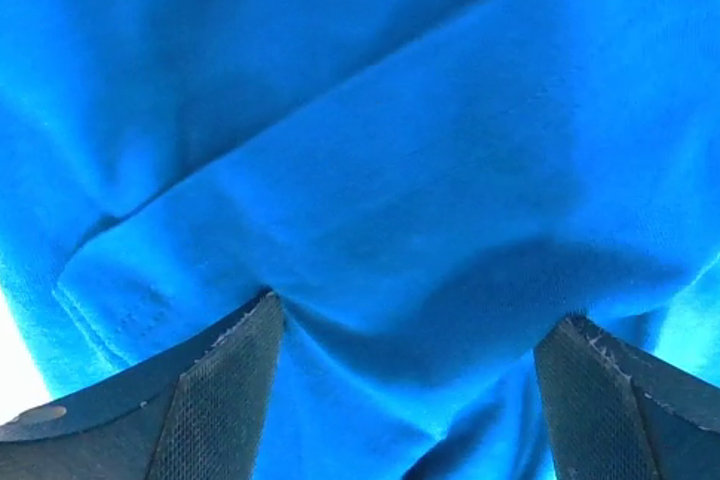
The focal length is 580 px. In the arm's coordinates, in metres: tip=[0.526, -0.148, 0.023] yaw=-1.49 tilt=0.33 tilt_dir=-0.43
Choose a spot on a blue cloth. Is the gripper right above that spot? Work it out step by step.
Blue cloth: pixel (456, 104)
Spot straight below the gripper: (404, 303)
Gap right in the picture ~ 0.010 m
Gap up in the picture ~ 0.055 m
Picture right, in the arm's axes = (cos(yaw), sin(yaw)) = (cos(-1.49), sin(-1.49)) = (0.081, -0.997)
Picture up, in the arm's axes = (-sin(yaw), cos(yaw)) = (0.997, 0.081)
Move = gap right * picture right + gap up * picture up = 0.010 * (0.081, -0.997) + 0.055 * (0.997, 0.081) = (0.056, -0.006) m
Target = tip + move = (0.526, -0.148) + (0.056, -0.006) = (0.582, -0.154) m
Distance to move = sqrt(0.056**2 + (-0.006)**2) = 0.056 m
Lined up (within 0.02 m)? 0.056 >= 0.02, so no
